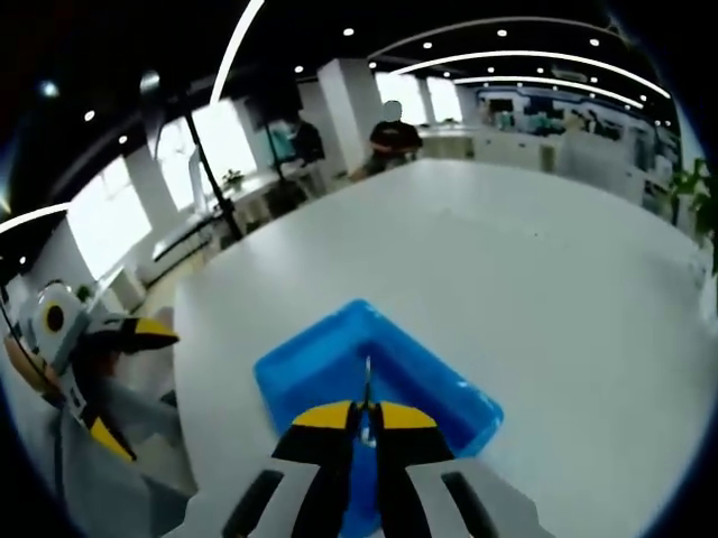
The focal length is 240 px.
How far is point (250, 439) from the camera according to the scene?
0.181m

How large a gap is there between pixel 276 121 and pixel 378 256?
1.729 meters

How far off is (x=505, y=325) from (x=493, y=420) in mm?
140

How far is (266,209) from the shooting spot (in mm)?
2528

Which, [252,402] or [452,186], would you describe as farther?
[452,186]

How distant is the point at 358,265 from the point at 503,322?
0.237m

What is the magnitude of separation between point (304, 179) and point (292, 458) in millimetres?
2430

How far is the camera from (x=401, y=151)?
2.140 m

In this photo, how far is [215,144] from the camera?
2.825 meters

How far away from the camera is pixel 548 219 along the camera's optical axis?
1.205 ft

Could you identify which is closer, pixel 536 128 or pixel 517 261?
pixel 517 261

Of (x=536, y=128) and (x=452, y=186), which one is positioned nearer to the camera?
(x=452, y=186)

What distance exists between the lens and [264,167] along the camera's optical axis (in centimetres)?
350.3

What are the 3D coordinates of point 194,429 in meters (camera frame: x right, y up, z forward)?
(-0.200, -0.171, 0.191)

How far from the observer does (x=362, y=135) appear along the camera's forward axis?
3.378 m

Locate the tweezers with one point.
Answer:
(367, 386)

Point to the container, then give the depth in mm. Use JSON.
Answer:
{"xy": [304, 364], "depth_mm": 219}

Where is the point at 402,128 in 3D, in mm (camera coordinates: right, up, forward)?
(403, 1603, 1991)

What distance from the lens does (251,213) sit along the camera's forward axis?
97.77 inches
